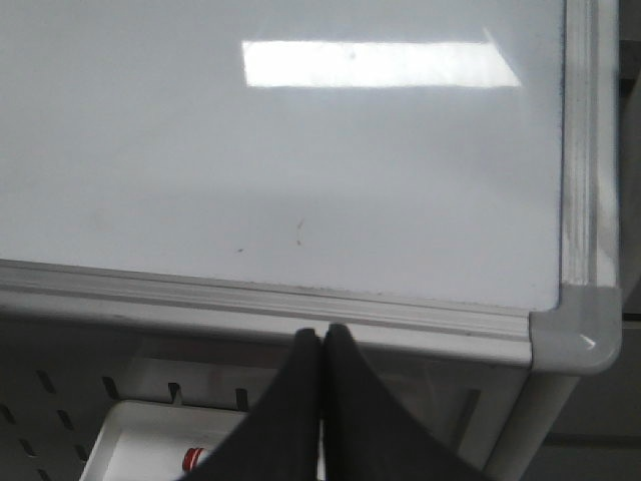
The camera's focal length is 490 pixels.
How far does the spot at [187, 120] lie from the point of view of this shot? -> Roughly 19.8 cm.
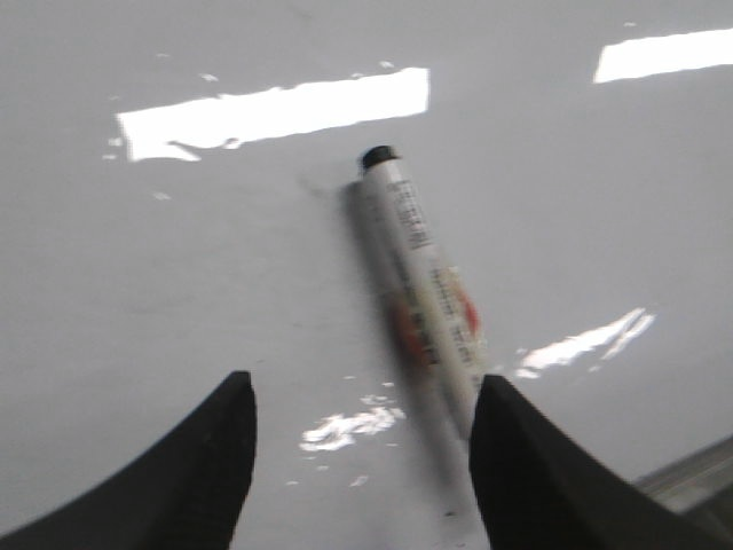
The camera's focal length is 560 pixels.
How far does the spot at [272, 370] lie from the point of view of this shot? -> Roughly 19.0 cm.
